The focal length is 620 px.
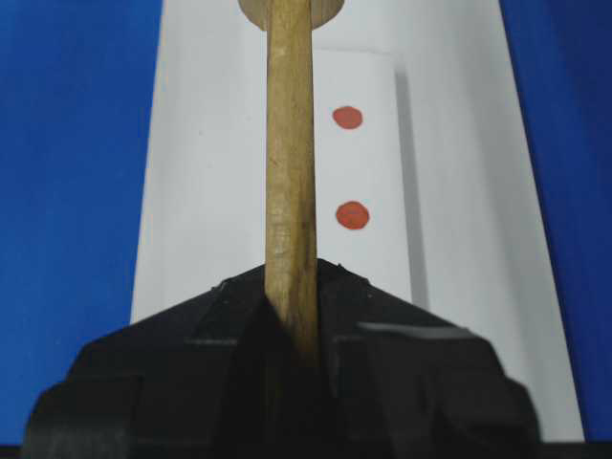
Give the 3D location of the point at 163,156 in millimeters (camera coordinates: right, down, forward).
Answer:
(-85, -51, 381)

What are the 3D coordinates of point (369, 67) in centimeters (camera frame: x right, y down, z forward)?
(4.3, -11.0, 40.0)

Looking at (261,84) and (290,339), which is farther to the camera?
(261,84)

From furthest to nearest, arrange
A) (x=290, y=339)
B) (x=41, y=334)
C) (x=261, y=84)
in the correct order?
(x=261, y=84)
(x=41, y=334)
(x=290, y=339)

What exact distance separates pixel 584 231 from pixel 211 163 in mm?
227

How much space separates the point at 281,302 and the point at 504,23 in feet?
1.275

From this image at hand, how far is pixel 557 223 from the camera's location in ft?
1.217

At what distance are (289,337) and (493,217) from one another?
0.907 feet

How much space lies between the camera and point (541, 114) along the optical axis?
1.331ft

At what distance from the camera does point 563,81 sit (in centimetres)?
41.8

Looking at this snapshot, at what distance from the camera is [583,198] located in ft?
1.245

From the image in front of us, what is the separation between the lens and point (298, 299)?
4.89 inches

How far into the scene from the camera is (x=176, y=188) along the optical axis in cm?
37.2

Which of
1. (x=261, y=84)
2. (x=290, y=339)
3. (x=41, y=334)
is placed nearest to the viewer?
(x=290, y=339)

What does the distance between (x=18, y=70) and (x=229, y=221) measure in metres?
0.154

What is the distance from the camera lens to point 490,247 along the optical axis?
14.25 inches

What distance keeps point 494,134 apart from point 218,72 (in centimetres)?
18.4

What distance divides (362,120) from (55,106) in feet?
0.603

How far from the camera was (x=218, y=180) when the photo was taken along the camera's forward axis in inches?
14.76

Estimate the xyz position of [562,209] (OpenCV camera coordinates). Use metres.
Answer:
(0.158, -0.017, 0.375)

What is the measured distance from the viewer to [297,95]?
13.6 cm
